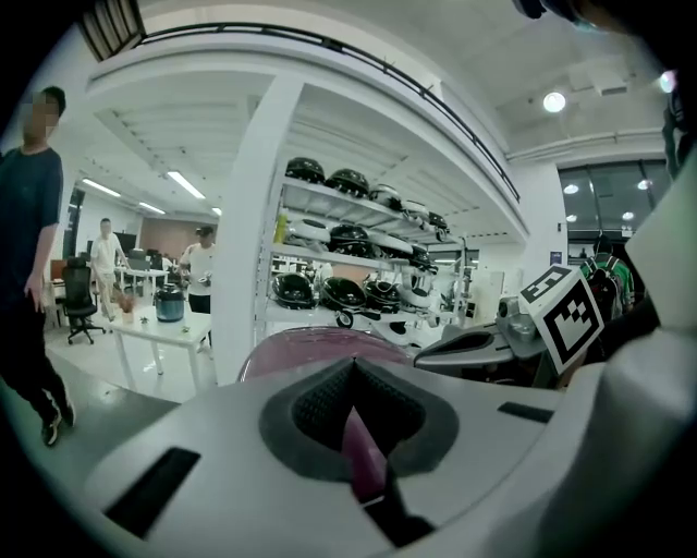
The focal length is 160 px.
**Which one is less deep in the scene, the spot at (269, 152) or the spot at (355, 136)?
A: the spot at (269, 152)
B: the spot at (355, 136)**
A

**Which one is less deep in the scene, the spot at (424, 220) or the spot at (443, 263)?
A: the spot at (424, 220)
B: the spot at (443, 263)**
A

**Which one is less deep in the scene, the spot at (283, 290) or the spot at (218, 317)?
A: the spot at (283, 290)
B: the spot at (218, 317)**
B

**What's the camera depth reading for the spot at (367, 143)?
A: 1.65 m
B: 0.92 m**
A

**how far is it the spot at (283, 290) to the spot at (443, 263)
A: 6.28 m
B: 13.76 m**
A

